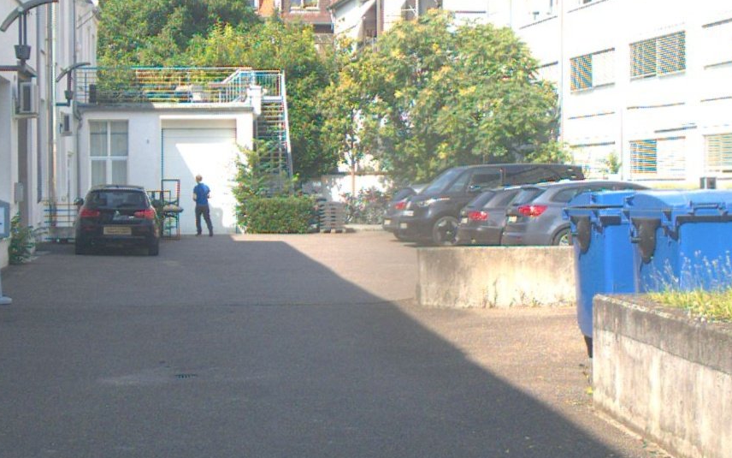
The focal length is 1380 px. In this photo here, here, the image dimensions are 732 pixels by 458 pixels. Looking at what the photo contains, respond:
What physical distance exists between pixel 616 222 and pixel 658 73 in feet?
115

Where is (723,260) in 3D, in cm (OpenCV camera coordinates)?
(231, 19, 914)

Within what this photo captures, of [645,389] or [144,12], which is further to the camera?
[144,12]

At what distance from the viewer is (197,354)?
12.7m

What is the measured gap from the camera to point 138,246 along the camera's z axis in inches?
1140

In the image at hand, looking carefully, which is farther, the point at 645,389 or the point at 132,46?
the point at 132,46

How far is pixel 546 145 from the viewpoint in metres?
49.2

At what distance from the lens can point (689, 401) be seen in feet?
24.9

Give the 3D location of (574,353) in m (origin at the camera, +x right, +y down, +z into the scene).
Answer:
(1.79, 1.03, 12.17)

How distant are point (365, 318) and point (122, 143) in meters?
30.9

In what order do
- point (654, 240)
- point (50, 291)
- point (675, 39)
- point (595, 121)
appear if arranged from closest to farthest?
1. point (654, 240)
2. point (50, 291)
3. point (675, 39)
4. point (595, 121)

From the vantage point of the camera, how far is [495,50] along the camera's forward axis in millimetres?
52738

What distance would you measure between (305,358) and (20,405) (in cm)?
317

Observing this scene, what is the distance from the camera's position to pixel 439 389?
1024cm

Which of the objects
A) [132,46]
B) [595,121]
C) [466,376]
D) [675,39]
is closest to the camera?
[466,376]

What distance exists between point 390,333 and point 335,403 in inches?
170

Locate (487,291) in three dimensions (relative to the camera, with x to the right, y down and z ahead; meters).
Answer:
(1.39, 0.69, 16.16)

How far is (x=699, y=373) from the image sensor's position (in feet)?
24.2

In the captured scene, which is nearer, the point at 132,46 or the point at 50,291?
the point at 50,291

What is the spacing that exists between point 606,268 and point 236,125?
114ft

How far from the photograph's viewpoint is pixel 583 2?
5087 centimetres

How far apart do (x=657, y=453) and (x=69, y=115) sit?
35872 mm

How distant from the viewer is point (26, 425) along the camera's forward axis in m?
9.06
